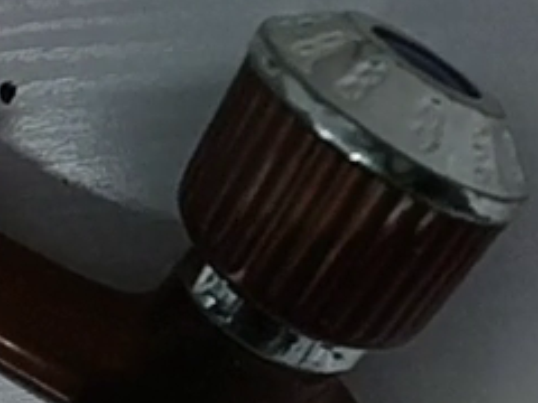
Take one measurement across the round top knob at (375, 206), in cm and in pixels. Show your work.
Actual size ≈ 3.5 cm
Edges: (212, 123), (475, 258)
Apparent size = √((475 - 212)² + (258 - 123)²) = 296 px
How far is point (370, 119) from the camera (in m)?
0.082
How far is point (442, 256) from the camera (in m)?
0.086
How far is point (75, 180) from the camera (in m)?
0.115
